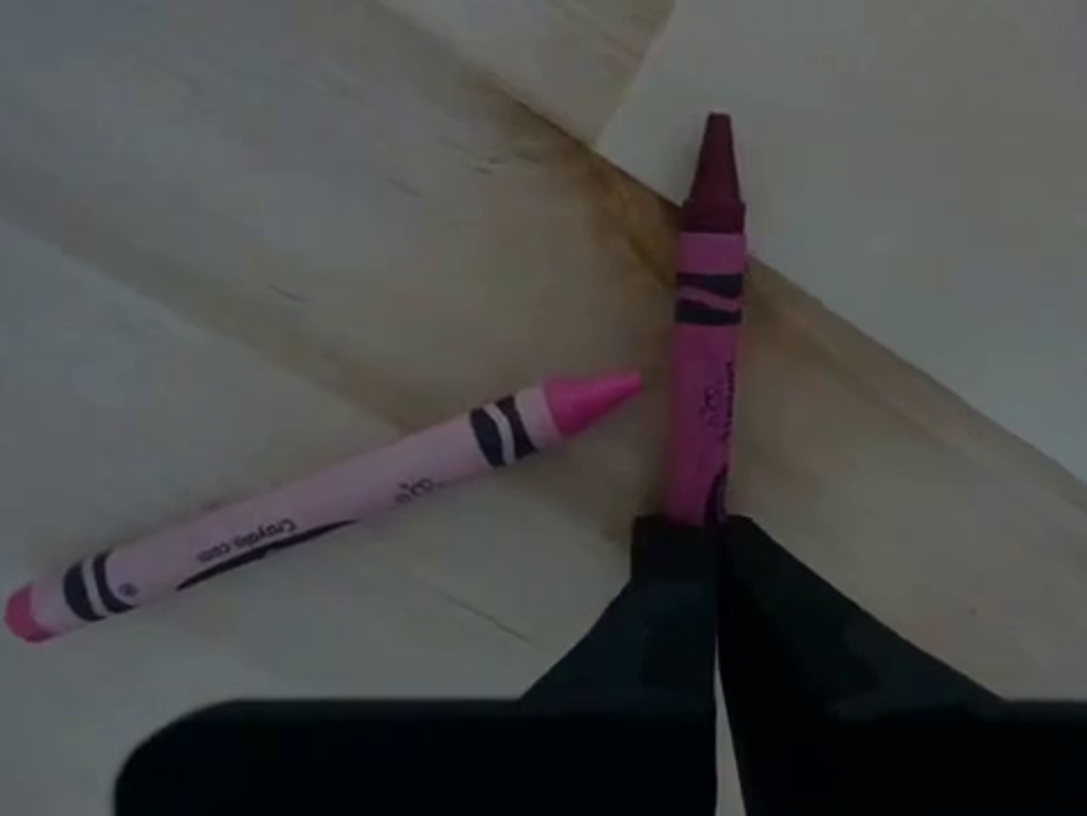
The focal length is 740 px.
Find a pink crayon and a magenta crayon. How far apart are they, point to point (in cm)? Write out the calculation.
Pink crayon: at (150, 567), depth: about 10.0 cm
Magenta crayon: at (714, 211), depth: about 8.9 cm
Offset in the image plane: about 8.8 cm
Depth offset = 10.0 - 8.9 = 1.1 cm
Distance = sqrt(offset in the image plane^2 + depth offset^2) = sqrt(8.8^2 + 1.1^2) = 8.9 cm
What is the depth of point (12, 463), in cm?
9.9
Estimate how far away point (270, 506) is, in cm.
9.9
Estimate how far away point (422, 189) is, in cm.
9.1
